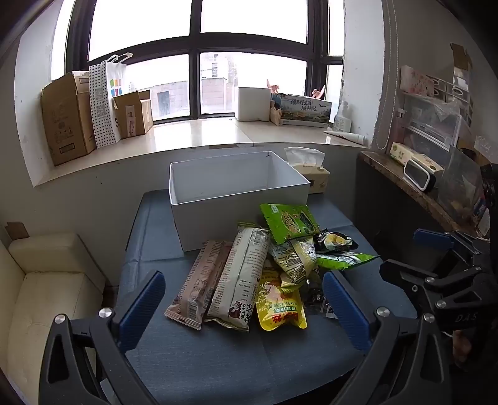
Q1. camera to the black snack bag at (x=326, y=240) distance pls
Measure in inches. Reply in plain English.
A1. The camera sees the black snack bag at (x=326, y=240) at a depth of 12.8 inches.

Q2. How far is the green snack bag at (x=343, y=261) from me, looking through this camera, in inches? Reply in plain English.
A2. The range from the camera to the green snack bag at (x=343, y=261) is 10.1 inches.

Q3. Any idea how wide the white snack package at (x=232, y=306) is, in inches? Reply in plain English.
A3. The true width of the white snack package at (x=232, y=306) is 2.4 inches.

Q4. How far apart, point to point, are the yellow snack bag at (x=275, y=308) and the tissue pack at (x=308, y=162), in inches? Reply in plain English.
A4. The 3D distance between the yellow snack bag at (x=275, y=308) and the tissue pack at (x=308, y=162) comes to 17.3 inches.

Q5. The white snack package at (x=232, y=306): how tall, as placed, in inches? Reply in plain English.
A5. As it sits, the white snack package at (x=232, y=306) is 3.1 inches tall.

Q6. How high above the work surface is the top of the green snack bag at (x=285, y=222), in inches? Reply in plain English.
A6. Measured up from the work surface, the highest point of the green snack bag at (x=285, y=222) is at 4.0 inches.

